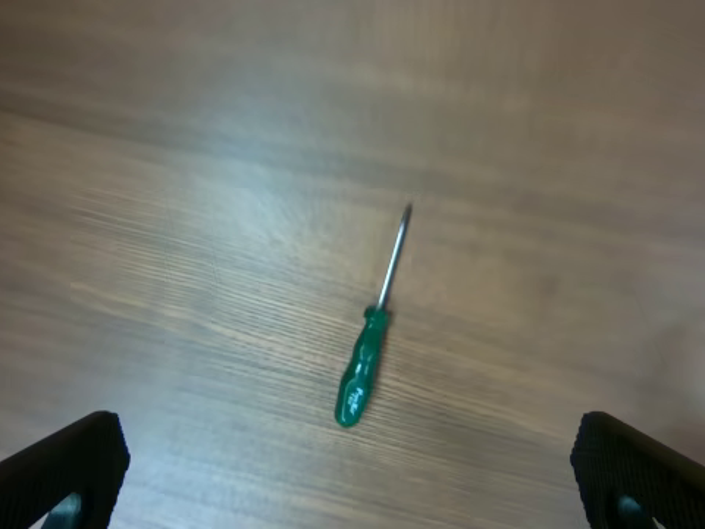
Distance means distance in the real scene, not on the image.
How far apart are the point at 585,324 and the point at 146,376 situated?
275mm

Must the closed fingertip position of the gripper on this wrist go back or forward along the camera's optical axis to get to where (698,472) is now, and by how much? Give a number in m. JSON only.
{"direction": "back", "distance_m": 0.029}

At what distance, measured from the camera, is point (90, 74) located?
0.992 feet

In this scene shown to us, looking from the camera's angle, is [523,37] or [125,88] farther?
[125,88]

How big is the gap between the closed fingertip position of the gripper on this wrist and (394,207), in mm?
207

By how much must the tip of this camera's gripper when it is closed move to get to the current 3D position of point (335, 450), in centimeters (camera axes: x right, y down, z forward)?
(-1.0, 8.2, 20.3)

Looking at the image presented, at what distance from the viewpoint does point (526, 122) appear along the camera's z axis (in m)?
0.280

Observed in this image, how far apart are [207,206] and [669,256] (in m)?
0.279

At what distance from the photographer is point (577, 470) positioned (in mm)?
95

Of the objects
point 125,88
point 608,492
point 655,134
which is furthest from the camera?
point 125,88

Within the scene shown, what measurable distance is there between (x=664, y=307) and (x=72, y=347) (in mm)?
370

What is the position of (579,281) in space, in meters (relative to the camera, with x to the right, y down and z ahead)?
(0.134, 0.010, 0.281)

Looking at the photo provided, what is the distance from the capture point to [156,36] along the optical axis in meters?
0.297

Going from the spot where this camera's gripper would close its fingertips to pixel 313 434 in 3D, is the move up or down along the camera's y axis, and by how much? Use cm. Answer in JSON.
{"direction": "down", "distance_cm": 7.3}

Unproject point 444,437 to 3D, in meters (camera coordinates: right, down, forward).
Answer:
(0.056, 0.106, 0.292)

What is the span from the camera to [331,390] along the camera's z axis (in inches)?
11.68

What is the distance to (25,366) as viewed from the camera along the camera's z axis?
315 millimetres

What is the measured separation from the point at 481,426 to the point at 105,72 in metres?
0.323

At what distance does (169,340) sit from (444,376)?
0.175 meters

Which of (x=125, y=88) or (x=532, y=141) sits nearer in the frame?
(x=532, y=141)

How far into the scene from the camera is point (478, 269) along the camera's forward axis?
0.286 metres

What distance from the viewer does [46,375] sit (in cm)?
31.4

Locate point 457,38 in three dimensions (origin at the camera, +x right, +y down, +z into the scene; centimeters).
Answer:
(6.2, -13.4, 28.1)

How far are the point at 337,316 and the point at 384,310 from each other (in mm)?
29

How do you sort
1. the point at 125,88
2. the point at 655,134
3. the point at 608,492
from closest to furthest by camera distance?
the point at 608,492
the point at 655,134
the point at 125,88

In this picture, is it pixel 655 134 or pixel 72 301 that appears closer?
pixel 655 134

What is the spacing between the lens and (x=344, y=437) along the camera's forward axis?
0.975 ft
